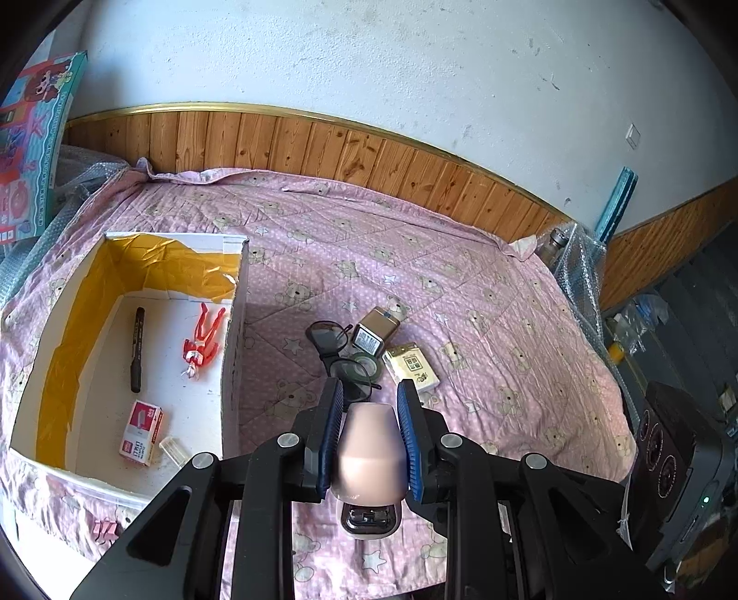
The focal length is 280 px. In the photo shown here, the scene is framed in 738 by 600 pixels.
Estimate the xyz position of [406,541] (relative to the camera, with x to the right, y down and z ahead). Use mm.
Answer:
(41, 251, 235)

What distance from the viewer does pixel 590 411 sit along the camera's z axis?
0.46m

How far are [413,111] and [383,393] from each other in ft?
2.17

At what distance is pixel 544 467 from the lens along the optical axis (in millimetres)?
60

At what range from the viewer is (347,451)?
0.08m

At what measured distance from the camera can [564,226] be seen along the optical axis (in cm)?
85.2

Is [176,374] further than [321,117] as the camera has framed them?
No

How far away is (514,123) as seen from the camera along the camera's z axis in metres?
0.60

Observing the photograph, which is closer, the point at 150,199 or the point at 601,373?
the point at 150,199

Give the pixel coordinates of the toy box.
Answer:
[32, 148]

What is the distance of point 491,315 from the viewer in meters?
0.59

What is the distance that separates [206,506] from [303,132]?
2.434 ft

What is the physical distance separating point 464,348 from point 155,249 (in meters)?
0.52

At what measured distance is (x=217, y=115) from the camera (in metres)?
0.50

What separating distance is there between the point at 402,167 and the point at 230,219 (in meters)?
0.46

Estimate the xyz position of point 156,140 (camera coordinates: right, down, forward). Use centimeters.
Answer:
(-57.1, -46.4, 49.0)

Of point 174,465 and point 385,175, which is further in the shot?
point 385,175

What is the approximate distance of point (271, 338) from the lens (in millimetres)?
380
